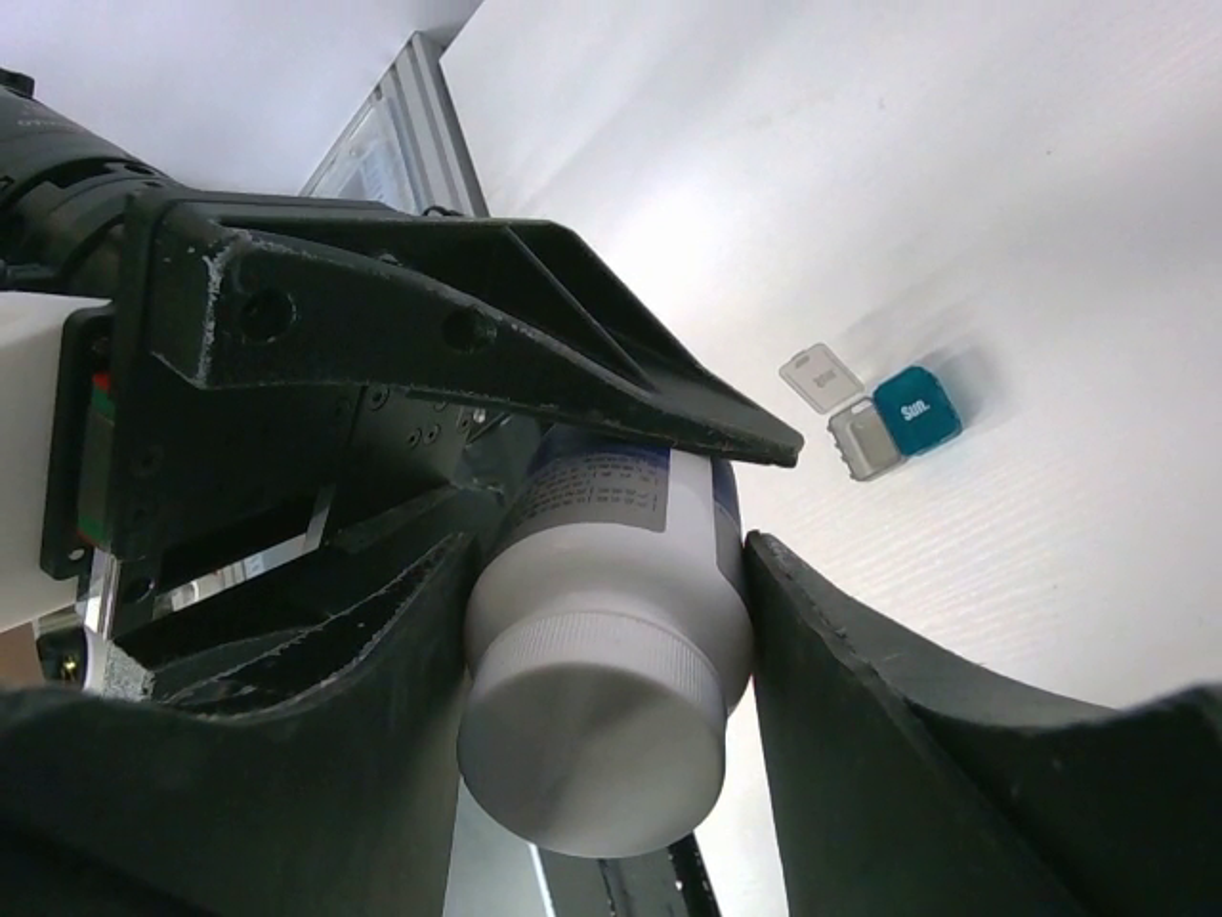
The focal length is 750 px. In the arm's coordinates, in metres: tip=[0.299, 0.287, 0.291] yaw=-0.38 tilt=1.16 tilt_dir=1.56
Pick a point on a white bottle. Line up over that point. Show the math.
White bottle: at (602, 652)
Spot straight below the gripper: (613, 547)
Gap right in the image ≈ 0.030 m
Gap up in the image ≈ -0.015 m
Image right, in the arm's axes = (cos(yaw), sin(yaw)) = (cos(-0.38), sin(-0.38)) = (0.929, -0.371)
Image up, in the arm's axes = (-sin(yaw), cos(yaw)) = (0.371, 0.929)
Move = gap right × image right + gap up × image up = 0.030 × (0.929, -0.371) + (-0.015) × (0.371, 0.929) = (0.022, -0.025) m
Goal = tip + move = (0.299, 0.287) + (0.022, -0.025) = (0.321, 0.262) m
Length of the move = √(0.022² + (-0.025)²) = 0.033 m
Already lined up (within 0.02 m)? 0.033 ≥ 0.02, so no
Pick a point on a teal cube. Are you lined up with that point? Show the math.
Teal cube: at (917, 409)
Spot straight below the gripper: (613, 547)
Gap right in the image ≈ -0.017 m, ignoring height (the point only appears right of the landing spot because of the viewpoint)
Gap up in the image ≈ 0.073 m
Image right, in the arm's axes = (cos(yaw), sin(yaw)) = (cos(-0.38), sin(-0.38)) = (0.929, -0.371)
Image up, in the arm's axes = (-sin(yaw), cos(yaw)) = (0.371, 0.929)
Move = gap right × image right + gap up × image up = -0.017 × (0.929, -0.371) + 0.073 × (0.371, 0.929) = (0.011, 0.074) m
Goal = tip + move = (0.299, 0.287) + (0.011, 0.074) = (0.310, 0.361) m
Length of the move = √(0.011² + 0.074²) = 0.075 m
Lined up (within 0.02 m)? 0.075 ≥ 0.02, so no
